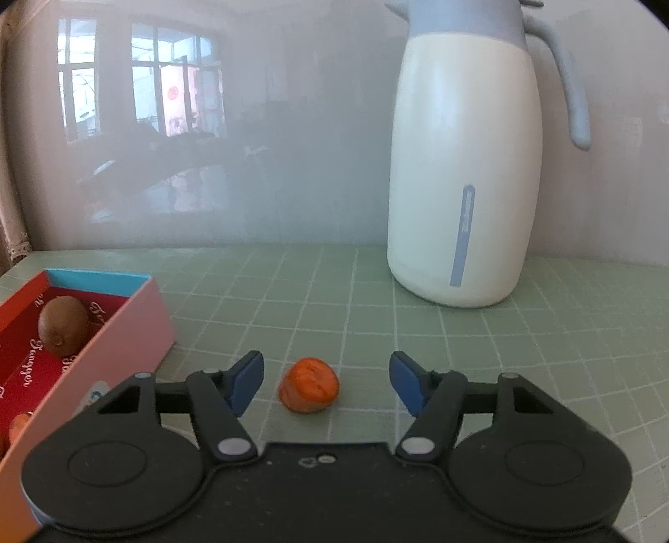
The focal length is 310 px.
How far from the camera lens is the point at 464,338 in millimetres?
207

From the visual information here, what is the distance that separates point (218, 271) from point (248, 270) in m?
0.032

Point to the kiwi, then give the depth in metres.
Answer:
[63,326], 0.176 metres

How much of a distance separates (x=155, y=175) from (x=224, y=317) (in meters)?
0.252

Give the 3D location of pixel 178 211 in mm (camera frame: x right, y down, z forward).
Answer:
(-200, -98, 373)

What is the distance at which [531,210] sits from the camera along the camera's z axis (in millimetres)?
202

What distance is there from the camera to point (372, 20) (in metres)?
0.228

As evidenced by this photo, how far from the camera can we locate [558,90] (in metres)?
0.219

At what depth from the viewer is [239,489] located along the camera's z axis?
4.4cm

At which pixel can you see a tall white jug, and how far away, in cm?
(464, 166), 18.2 cm

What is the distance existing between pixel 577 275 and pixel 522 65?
0.232 metres

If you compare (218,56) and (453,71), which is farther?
(218,56)

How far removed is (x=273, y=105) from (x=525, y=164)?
0.832 ft

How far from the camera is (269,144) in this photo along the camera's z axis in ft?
1.034

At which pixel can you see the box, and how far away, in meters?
(126,334), 0.156 meters

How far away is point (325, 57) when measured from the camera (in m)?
0.258

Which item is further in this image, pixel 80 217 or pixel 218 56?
pixel 80 217

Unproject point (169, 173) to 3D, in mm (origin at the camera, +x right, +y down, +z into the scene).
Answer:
(-207, -145, 348)

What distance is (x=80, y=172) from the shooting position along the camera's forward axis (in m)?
0.363

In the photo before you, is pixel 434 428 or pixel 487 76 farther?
pixel 487 76
